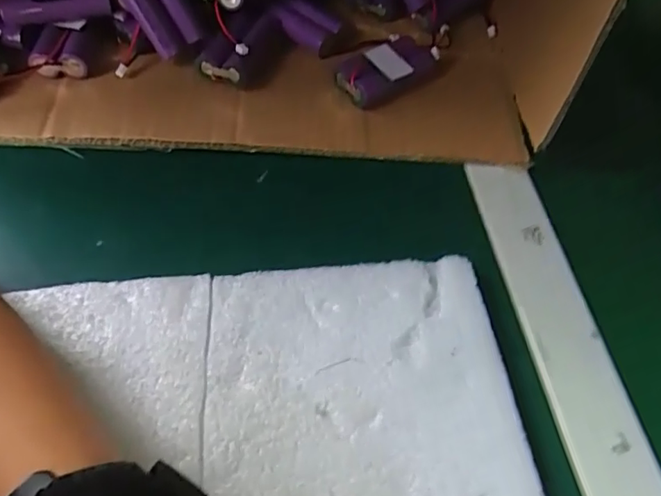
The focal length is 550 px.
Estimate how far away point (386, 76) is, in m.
0.365
